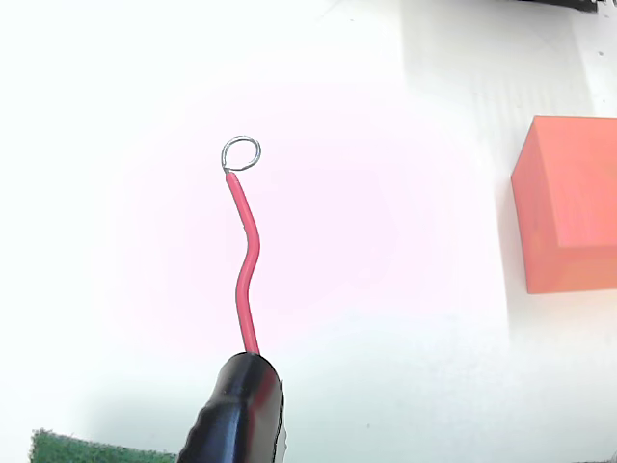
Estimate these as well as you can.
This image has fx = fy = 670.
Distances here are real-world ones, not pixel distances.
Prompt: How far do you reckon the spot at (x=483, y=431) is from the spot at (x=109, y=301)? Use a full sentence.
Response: The distance separating the spot at (x=483, y=431) and the spot at (x=109, y=301) is roughly 152 mm.

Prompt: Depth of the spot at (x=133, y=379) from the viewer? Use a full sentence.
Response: In camera coordinates, the spot at (x=133, y=379) has a depth of 236 mm.

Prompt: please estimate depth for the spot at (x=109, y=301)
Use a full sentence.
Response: The camera sees the spot at (x=109, y=301) at a depth of 250 mm.

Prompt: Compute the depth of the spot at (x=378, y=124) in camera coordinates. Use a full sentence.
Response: The picture puts the spot at (x=378, y=124) at a depth of 281 mm.

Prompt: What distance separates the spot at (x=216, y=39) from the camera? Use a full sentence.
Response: Along the camera's viewing axis, the spot at (x=216, y=39) is 305 mm out.

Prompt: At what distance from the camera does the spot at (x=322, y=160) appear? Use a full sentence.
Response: From the viewpoint of this photo, the spot at (x=322, y=160) is 274 mm away.

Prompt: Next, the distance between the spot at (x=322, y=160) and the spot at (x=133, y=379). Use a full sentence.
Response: Going straight from the spot at (x=322, y=160) to the spot at (x=133, y=379) covers 117 mm.

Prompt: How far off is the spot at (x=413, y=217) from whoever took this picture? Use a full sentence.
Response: As far as I can tell, the spot at (x=413, y=217) is 261 mm from the camera.

